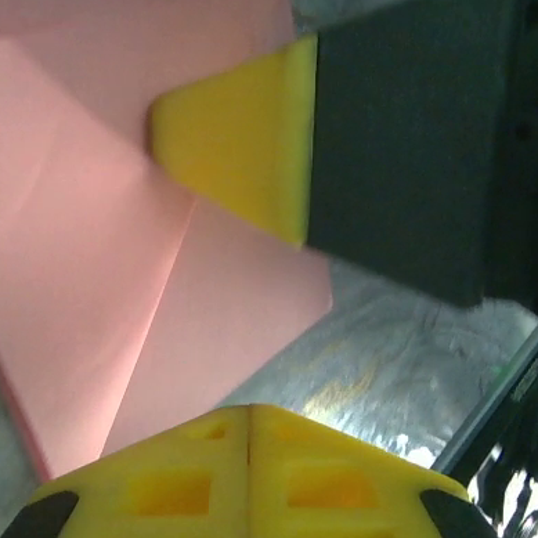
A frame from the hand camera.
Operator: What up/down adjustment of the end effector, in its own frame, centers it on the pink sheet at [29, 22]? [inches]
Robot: Shift 2.5 inches up.
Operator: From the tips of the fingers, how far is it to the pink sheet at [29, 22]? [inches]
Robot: Estimated at 3.2 inches.
